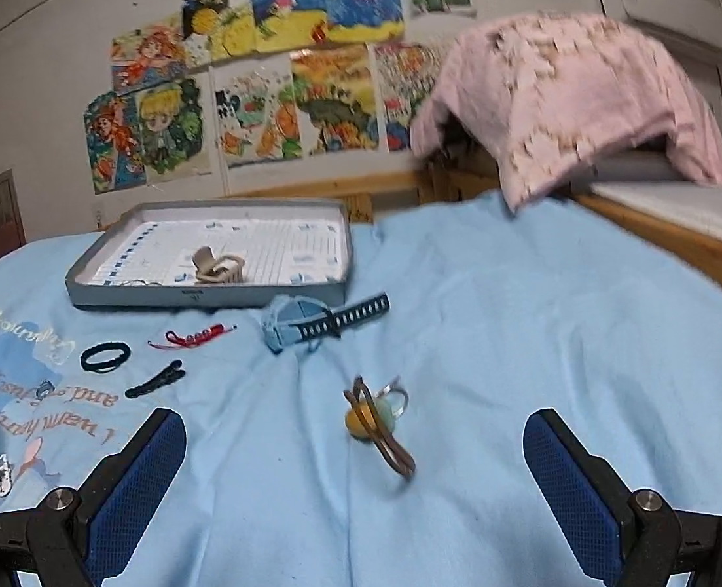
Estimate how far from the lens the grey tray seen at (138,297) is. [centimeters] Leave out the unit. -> 39.6
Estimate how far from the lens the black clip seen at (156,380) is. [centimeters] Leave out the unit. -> 29.2
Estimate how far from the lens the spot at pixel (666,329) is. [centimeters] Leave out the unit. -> 18.5
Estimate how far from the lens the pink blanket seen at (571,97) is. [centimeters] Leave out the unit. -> 47.6
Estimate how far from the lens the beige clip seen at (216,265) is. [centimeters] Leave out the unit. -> 43.5
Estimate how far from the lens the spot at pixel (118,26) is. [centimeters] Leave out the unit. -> 103.8
